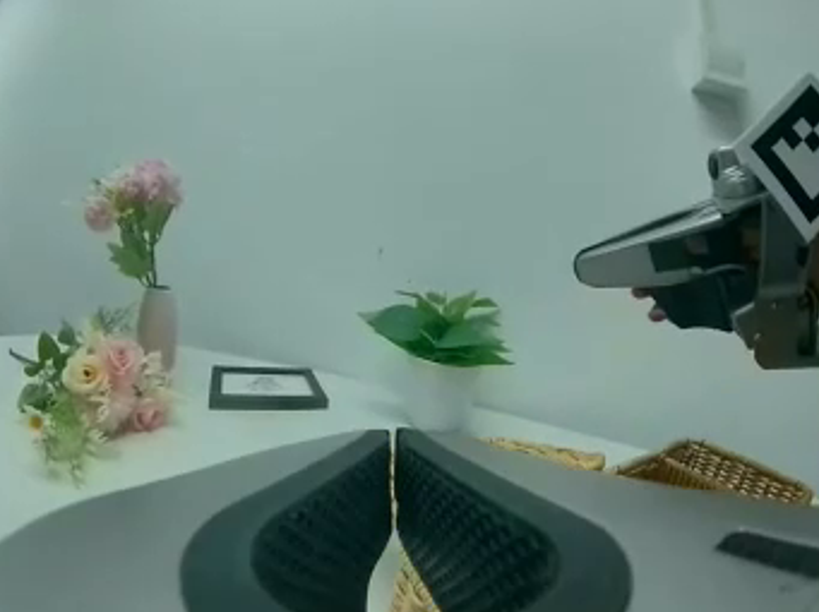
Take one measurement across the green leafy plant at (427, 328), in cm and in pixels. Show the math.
Physical size: about 15.1 cm
Edge pixels: (373, 326), (497, 331)
Size in the image = sqrt((497 - 373)^2 + (331 - 326)^2) = 124 px
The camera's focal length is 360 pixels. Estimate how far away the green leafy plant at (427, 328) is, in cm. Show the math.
Distance from the camera = focal length * physical size / size in the image = 360 * 15.1 / 124 = 43.8 cm
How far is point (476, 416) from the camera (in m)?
0.508
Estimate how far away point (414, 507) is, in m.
0.093
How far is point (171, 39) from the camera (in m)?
0.727
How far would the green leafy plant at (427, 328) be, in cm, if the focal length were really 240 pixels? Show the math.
Distance from the camera = focal length * physical size / size in the image = 240 * 15.1 / 124 = 29.2 cm
